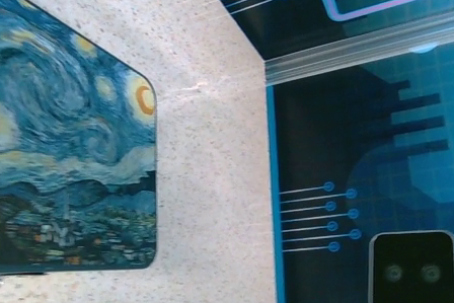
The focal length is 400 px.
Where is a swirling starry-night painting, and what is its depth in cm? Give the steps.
Pixel: (47, 137)
Endpoints: (47, 13), (47, 270)
Size in the image = 270 - 13 = 257 px
Real size: about 12.6 cm
Distance from the camera = focal length * real size / size in the image = 400 * 12.6 / 257 = 19.6 cm
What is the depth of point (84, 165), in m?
0.21
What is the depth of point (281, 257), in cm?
72.6
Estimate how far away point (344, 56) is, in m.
0.75
